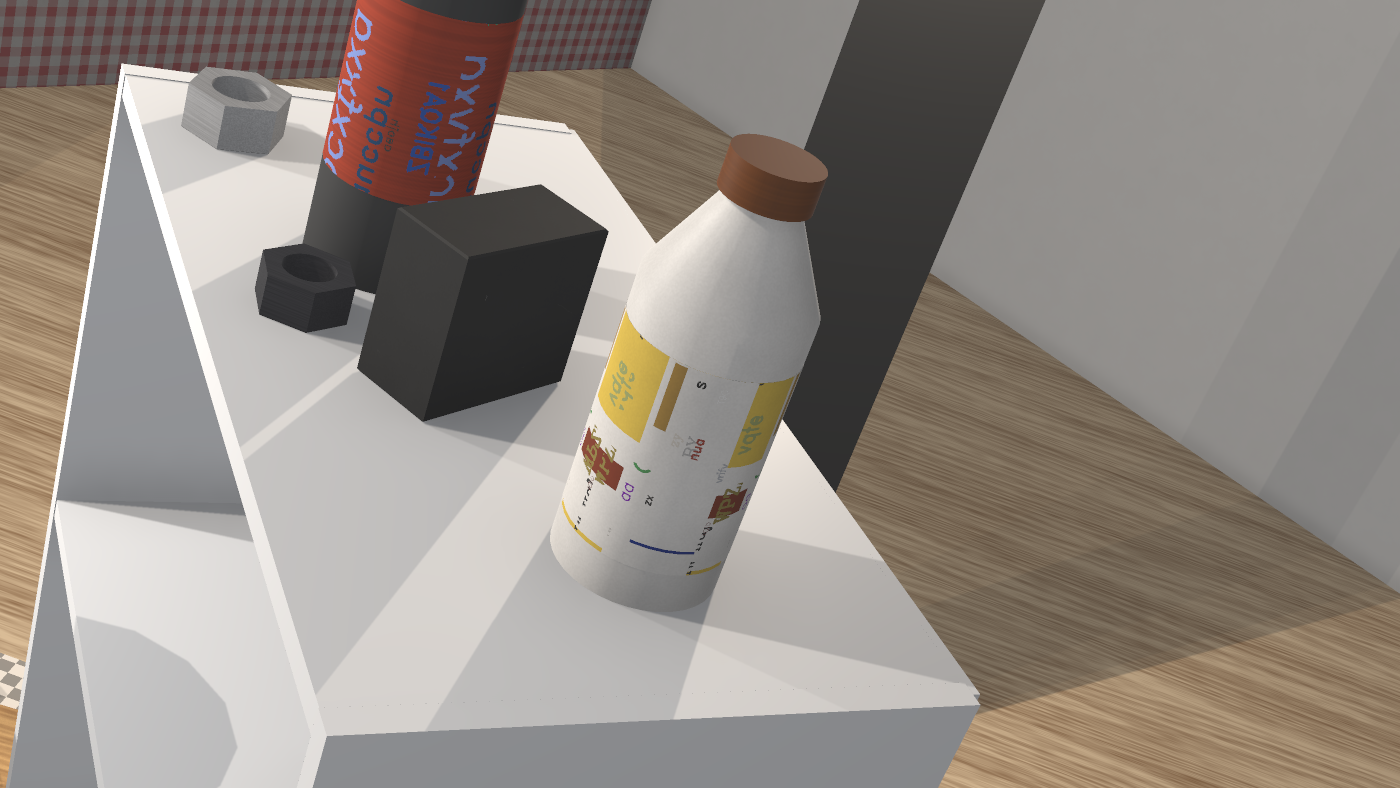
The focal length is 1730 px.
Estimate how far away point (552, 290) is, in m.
0.61
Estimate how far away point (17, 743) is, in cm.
95.4
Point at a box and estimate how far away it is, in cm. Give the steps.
Position in the image: (479, 298)
Opposite edges: (452, 412), (511, 189)
Size in the image = √((511 - 452)² + (412 - 189)²) = 231 px
Actual size ≈ 8.3 cm
Depth = focal length · actual size / size in the image = 1730 · 8.3 / 231 = 62.2 cm
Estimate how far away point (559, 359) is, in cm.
64.4
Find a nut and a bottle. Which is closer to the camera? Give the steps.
Nut: at (236, 110), depth ≈ 72.3 cm
Bottle: at (695, 386), depth ≈ 50.8 cm
Comparison: 50.8 < 72.3
Answer: bottle
